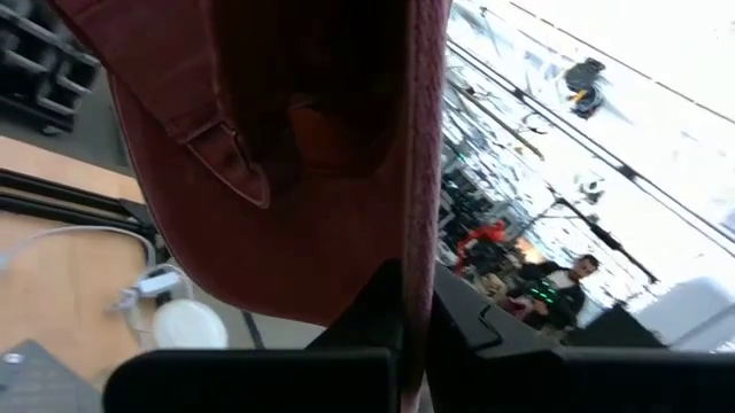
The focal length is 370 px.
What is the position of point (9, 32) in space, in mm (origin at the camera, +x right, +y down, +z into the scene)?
(-1593, -782, 1628)

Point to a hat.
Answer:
[298, 149]

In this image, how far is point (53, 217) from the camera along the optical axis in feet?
1.970

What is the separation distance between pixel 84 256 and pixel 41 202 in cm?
11.4

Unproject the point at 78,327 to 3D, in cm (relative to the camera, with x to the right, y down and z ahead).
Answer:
(-40.3, 16.5, 50.7)

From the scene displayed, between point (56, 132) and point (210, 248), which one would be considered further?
point (56, 132)

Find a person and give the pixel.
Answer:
[564,286]

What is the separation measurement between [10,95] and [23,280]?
1904 mm

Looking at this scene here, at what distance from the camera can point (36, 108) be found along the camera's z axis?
1.851m

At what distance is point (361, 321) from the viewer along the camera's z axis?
6.6 centimetres

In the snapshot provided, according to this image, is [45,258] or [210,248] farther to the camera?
[45,258]

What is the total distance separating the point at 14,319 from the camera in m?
0.457

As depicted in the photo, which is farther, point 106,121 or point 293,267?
point 106,121

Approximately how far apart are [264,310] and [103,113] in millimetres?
2948

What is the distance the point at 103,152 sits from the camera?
2.163 m

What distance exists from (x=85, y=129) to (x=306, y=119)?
105.40 inches

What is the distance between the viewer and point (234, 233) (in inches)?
5.73

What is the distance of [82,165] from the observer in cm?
72.9

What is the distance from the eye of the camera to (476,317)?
0.068 meters
